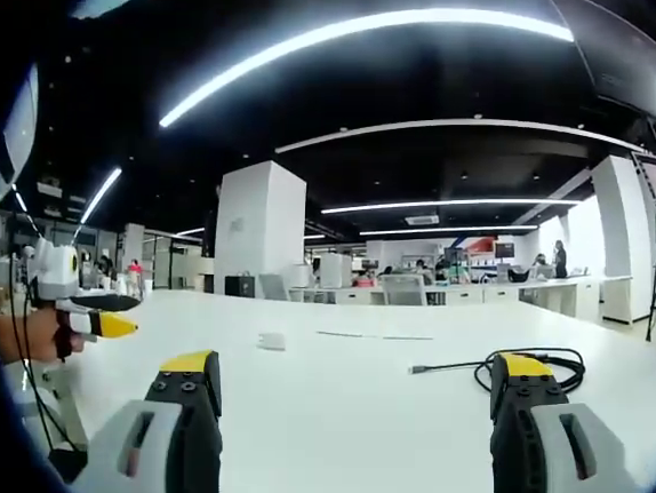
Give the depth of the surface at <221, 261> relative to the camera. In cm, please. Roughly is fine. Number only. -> 347
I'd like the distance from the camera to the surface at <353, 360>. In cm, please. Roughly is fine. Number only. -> 39
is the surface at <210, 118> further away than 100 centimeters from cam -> Yep.
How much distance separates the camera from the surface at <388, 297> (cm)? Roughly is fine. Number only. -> 232
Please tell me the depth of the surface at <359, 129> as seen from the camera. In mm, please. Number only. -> 2789
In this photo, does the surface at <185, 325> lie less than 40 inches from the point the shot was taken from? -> Yep.
